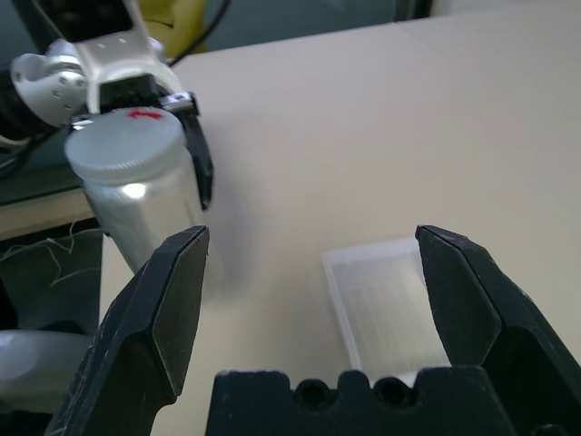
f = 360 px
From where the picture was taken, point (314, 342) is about 28cm away.
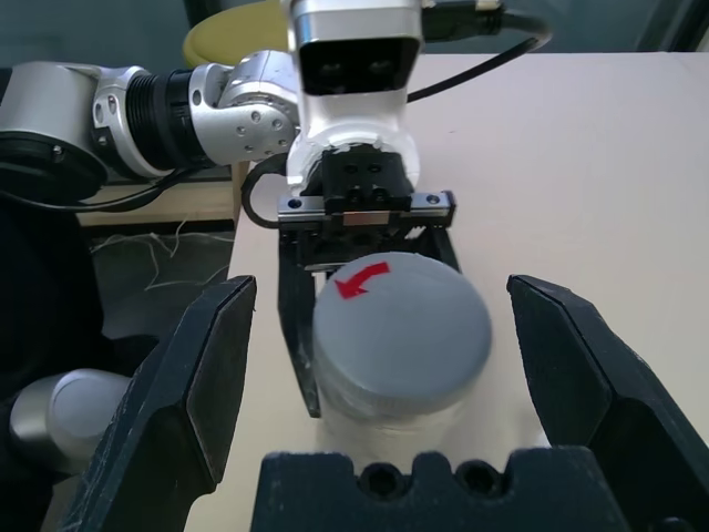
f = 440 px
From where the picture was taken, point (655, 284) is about 37cm away.
